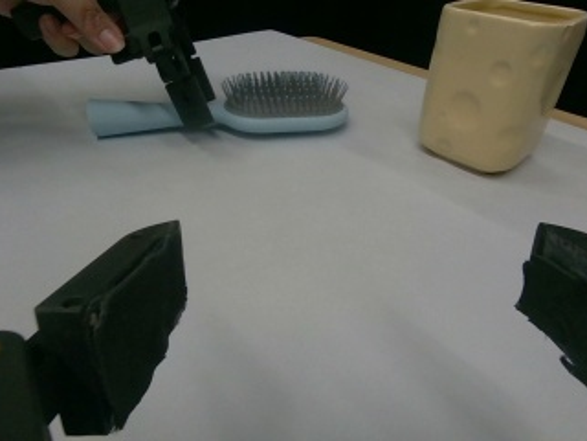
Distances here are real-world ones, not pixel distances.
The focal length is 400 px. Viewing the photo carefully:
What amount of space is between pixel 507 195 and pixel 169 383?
252mm

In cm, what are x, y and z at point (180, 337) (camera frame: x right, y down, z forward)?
(-5.2, 5.4, 18.6)

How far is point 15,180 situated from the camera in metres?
0.294

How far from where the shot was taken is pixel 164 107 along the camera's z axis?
350 millimetres

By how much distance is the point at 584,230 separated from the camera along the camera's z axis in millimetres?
252

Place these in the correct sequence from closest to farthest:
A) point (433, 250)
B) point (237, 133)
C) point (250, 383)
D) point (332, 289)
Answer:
point (250, 383), point (332, 289), point (433, 250), point (237, 133)

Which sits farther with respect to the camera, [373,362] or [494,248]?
[494,248]

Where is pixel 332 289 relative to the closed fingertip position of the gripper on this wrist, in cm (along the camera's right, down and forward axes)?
(0.7, 3.0, 9.8)

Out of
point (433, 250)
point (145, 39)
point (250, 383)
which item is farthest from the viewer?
point (145, 39)

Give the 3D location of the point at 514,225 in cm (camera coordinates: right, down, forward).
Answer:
(14.6, 0.3, 25.5)

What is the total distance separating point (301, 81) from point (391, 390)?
0.924 ft

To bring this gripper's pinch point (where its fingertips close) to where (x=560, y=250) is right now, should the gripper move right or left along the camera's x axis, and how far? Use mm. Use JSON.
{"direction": "right", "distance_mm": 37}

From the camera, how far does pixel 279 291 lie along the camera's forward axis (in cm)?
20.9

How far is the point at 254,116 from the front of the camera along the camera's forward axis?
0.342m

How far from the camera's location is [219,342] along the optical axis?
184 mm

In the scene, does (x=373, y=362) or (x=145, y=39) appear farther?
(x=145, y=39)

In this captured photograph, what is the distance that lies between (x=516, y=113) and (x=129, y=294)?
28.5cm

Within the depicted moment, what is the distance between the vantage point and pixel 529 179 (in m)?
0.302

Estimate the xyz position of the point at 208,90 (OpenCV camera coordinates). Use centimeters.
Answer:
(-7.8, -11.9, 37.0)

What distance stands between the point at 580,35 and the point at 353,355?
0.885ft

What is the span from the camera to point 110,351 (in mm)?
64

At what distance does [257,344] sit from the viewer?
0.599 ft

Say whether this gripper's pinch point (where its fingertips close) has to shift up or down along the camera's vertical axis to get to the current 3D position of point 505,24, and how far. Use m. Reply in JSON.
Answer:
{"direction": "up", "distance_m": 0.131}

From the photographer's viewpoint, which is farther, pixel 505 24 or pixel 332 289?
pixel 505 24

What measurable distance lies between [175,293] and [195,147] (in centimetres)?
26.8

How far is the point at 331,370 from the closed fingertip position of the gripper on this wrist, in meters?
0.084

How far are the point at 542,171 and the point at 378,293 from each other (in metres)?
0.203
